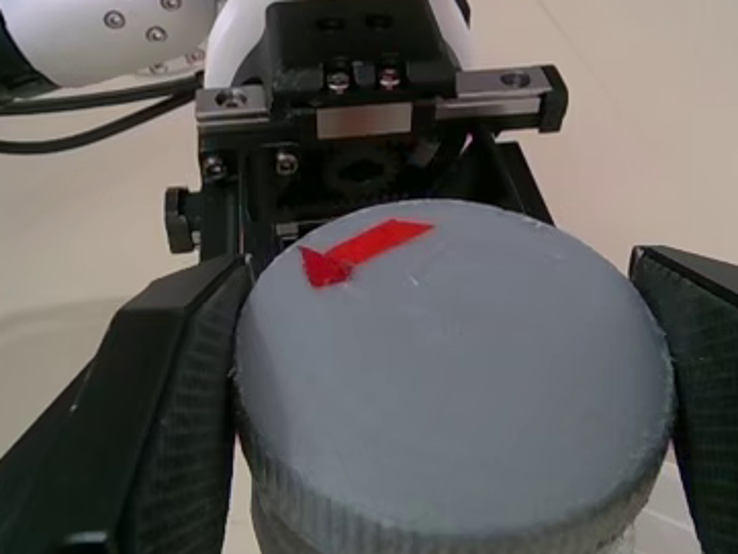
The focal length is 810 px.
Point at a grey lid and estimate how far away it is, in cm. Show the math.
Pixel: (458, 409)
Endpoints: (240, 394), (671, 394)
Apparent span = 671 − 240 = 431 px
Actual span ≈ 4.6 cm
Distance from the camera = focal length × actual span / apparent span = 810 × 4.6 / 431 = 8.6 cm
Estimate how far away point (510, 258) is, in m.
0.10
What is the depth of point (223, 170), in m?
0.16
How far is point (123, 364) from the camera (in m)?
0.07
